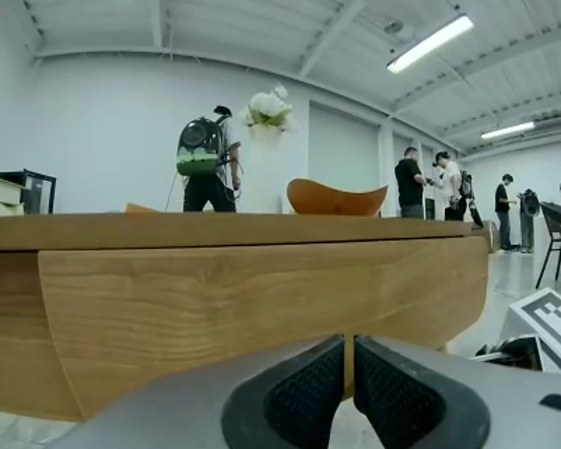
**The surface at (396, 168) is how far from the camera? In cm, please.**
225.9cm

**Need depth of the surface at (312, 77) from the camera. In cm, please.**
273.0cm

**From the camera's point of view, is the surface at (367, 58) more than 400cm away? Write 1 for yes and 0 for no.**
0

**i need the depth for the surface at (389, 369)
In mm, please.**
65mm

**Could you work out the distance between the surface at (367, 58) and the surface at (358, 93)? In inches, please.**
28.9in

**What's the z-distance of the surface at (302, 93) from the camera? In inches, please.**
113.8in

